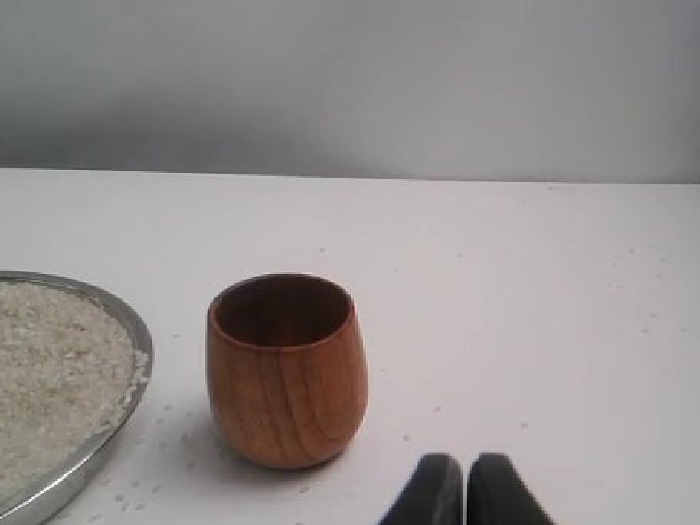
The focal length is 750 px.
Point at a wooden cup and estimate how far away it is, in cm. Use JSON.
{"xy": [287, 363], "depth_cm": 32.2}
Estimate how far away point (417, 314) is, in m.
0.497
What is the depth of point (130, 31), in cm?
65.5
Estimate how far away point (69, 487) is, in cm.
32.8
